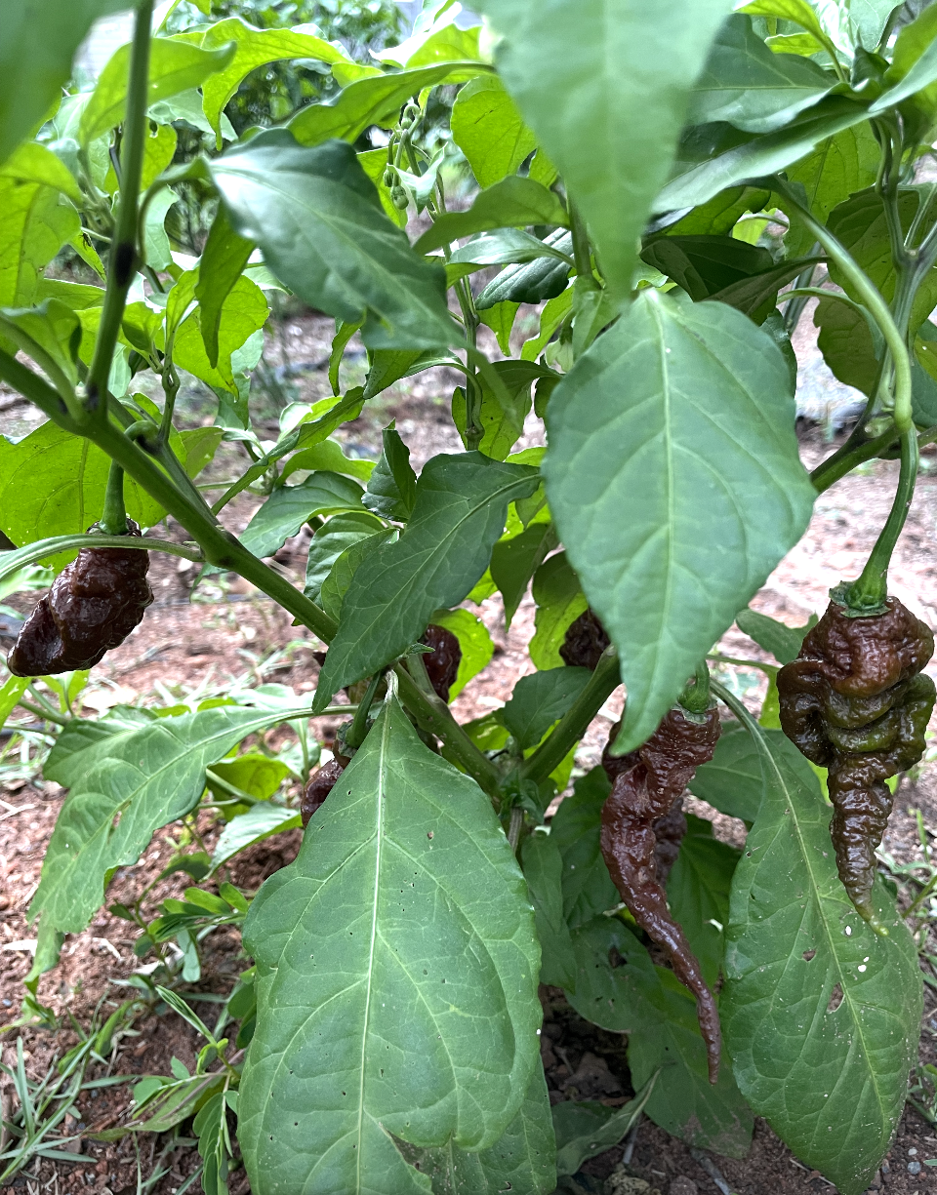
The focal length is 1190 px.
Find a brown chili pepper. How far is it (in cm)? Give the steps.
Pixel: (637, 846)
Opposite edges: (662, 721), (712, 1079)
Apparent size = √((712 - 662)² + (1079 - 721)²) = 361 px
Physical size ≈ 8.6 cm
Distance from the camera = focal length · physical size / apparent size = 1190 · 8.6 / 361 = 28.3 cm
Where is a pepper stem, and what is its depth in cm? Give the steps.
Pixel: (885, 542)
Opposite edges: (860, 615), (912, 425)
Apparent size = √((912 - 860)² + (615 - 425)²) = 197 px
Physical size ≈ 4.1 cm
Distance from the camera = focal length · physical size / apparent size = 1190 · 4.1 / 197 = 24.8 cm
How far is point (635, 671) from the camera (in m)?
0.173
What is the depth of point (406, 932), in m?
0.258
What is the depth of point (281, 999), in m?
0.255
